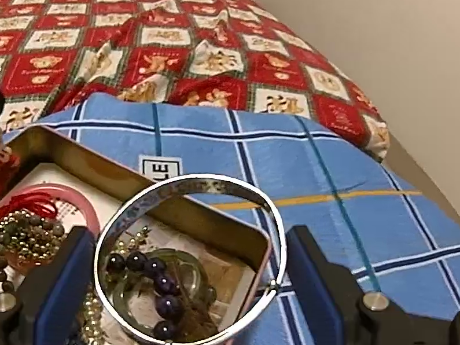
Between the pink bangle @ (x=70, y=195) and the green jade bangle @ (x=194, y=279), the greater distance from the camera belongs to the pink bangle.
